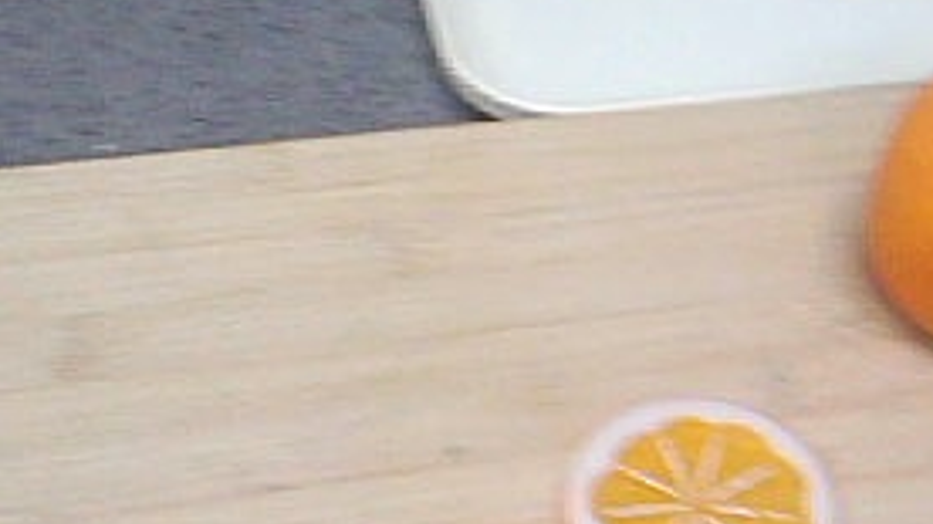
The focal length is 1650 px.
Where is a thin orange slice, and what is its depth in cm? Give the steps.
Position in the image: (698, 498)
Edges: (566, 515), (833, 515)
Span in pixels = 833 - 566 = 267 px
Real span: about 5.7 cm
Depth = focal length * real span / span in pixels = 1650 * 5.7 / 267 = 35.2 cm
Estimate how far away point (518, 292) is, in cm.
39.0
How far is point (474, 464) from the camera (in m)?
0.353
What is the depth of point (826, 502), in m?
0.352
